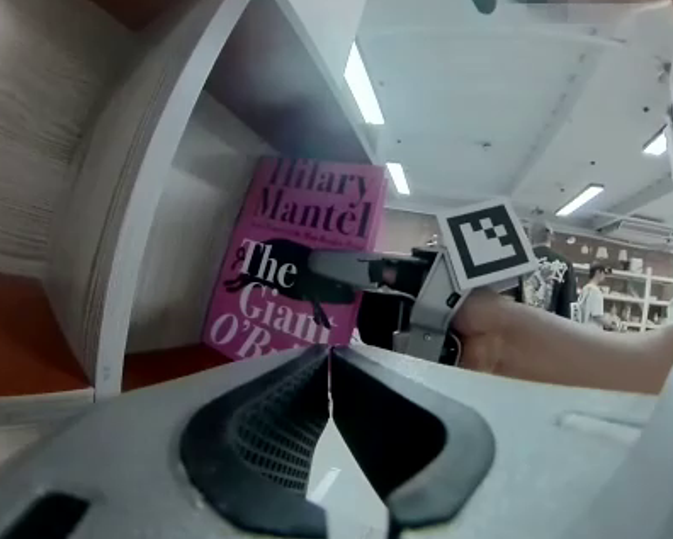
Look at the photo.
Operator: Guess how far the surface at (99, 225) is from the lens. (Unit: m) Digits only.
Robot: 0.08
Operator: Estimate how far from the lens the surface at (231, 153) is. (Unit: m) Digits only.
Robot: 0.26
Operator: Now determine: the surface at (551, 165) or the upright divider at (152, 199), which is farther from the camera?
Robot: surface at (551, 165)
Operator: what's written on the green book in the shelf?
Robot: the book is actually pink, and it shows hilary mantel's name and a title starting with 'the giant'.
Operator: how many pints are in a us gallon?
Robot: 8 pints
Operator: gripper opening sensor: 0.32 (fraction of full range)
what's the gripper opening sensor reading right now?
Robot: the gripper opening sensor reads 0.32 of its full range.
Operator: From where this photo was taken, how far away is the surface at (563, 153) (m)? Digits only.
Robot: 2.30
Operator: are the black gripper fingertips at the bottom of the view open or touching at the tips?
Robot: touching at the tips
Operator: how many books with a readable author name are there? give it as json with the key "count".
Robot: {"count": 1}
